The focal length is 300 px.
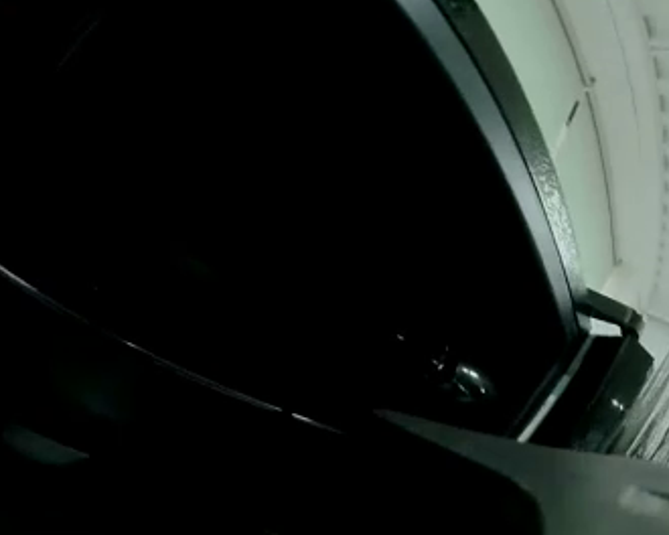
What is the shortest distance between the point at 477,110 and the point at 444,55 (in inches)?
0.76

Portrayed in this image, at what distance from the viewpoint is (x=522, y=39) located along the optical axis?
0.833 metres

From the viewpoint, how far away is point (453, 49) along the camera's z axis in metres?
0.071

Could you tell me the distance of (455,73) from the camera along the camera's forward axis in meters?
0.074

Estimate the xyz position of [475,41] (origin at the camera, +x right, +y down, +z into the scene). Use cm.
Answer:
(4.2, -6.5, 7.2)

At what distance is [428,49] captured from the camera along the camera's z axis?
6.8 cm

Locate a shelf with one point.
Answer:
(175, 355)

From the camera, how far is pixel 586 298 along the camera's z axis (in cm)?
16.3

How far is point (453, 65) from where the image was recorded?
0.238ft

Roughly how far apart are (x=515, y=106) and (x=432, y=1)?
0.044m

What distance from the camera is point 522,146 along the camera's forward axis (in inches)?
3.69

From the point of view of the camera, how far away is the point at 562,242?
126 millimetres

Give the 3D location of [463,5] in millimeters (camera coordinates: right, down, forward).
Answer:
(37, -74, 67)

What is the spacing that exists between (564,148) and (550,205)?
1442 mm
